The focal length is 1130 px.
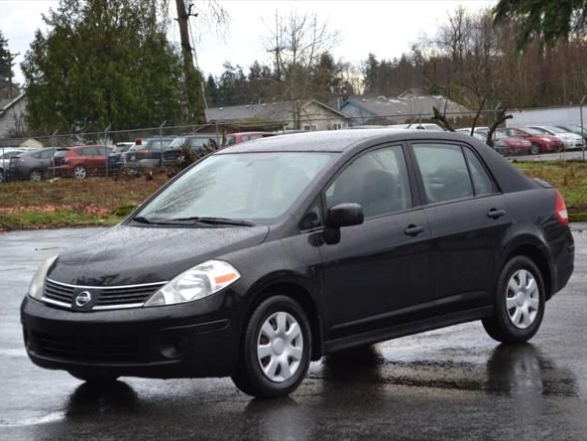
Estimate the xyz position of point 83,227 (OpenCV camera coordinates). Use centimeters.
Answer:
(-430, 15, 2318)

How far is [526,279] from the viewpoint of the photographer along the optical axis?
867 cm

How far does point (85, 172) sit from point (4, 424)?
122 feet

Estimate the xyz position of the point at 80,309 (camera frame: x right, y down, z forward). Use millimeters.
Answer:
(-1262, 527, 6713)

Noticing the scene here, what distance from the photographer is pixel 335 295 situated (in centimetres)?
730

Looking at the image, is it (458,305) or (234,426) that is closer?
(234,426)

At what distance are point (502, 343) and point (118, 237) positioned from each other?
316cm

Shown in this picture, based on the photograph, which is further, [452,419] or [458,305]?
[458,305]

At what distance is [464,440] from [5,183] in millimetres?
37121

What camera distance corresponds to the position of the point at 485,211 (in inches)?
332

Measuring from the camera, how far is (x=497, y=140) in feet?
154

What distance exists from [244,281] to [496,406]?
1.65m

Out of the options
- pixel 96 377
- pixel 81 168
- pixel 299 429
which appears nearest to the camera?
pixel 299 429

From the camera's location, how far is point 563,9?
78.0ft

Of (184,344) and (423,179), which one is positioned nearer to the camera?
(184,344)

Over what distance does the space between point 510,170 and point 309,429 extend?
3574mm

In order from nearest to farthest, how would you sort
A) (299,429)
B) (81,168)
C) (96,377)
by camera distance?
1. (299,429)
2. (96,377)
3. (81,168)

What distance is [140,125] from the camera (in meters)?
60.5

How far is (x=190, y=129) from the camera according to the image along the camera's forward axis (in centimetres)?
4973

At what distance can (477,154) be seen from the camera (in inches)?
343

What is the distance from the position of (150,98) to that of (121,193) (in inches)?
1121

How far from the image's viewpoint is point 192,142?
40.2m

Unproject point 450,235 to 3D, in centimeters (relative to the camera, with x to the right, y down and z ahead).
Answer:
(113, 11, 810)
